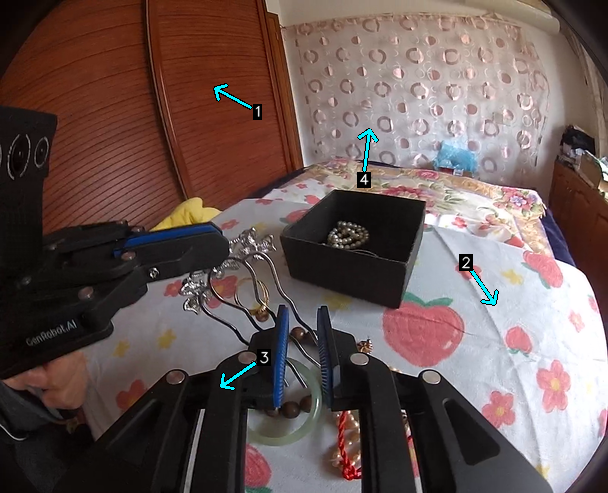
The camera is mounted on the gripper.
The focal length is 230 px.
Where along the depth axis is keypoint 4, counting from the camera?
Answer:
Around 71.5 inches.
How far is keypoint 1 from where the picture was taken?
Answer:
Around 31.2 inches.
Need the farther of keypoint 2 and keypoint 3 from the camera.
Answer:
Keypoint 2.
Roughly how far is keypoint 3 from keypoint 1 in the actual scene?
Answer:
Around 44.9 inches.
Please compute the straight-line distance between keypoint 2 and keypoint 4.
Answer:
Around 80.8 inches.
